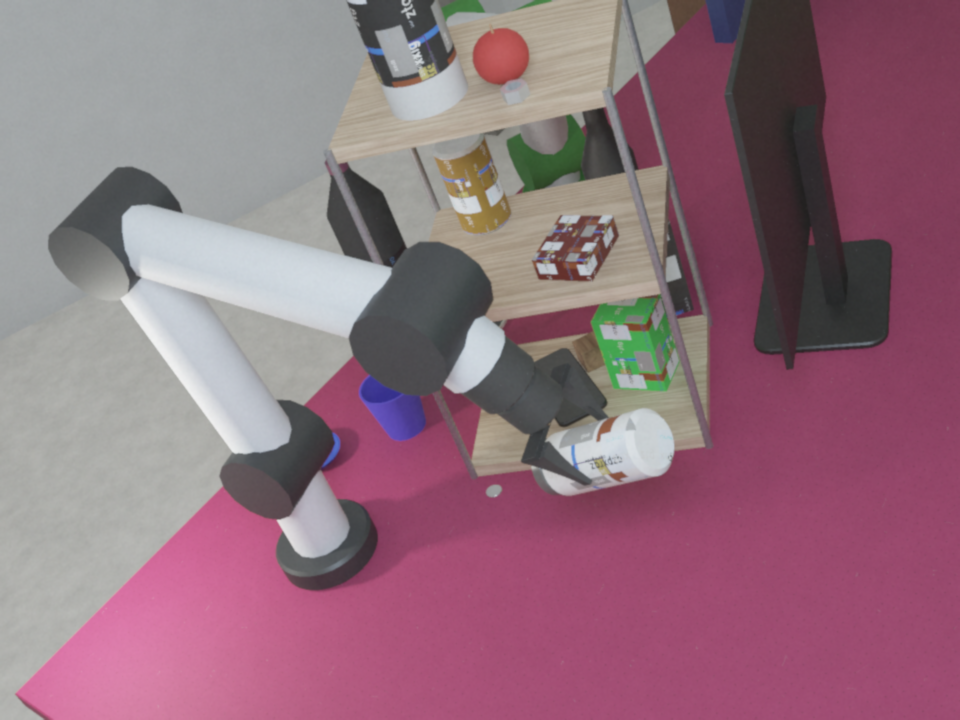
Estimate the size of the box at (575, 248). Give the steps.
Physical size ≈ 8.3 cm
Endpoints: (539, 248), (611, 248)
Apparent size = 611 - 539 = 72 px
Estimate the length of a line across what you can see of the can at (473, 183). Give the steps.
Physical size ≈ 6.5 cm
Endpoints: (448, 193), (498, 175)
Apparent size = √((498 - 448)² + (193 - 175)²) = 53 px
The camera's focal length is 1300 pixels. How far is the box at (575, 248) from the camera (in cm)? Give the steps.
Distance = focal length · physical size / apparent size = 1300 · 8.3 / 72 = 149.9 cm
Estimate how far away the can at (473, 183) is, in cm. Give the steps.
Distance = focal length · physical size / apparent size = 1300 · 6.5 / 53 = 159.4 cm
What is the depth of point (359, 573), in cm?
162.1
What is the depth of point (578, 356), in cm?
175.7
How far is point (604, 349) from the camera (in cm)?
166.0
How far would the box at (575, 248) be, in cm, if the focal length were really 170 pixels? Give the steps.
Distance = focal length · physical size / apparent size = 170 · 8.3 / 72 = 19.6 cm
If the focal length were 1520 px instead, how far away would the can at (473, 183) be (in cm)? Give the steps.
Distance = focal length · physical size / apparent size = 1520 · 6.5 / 53 = 186.4 cm
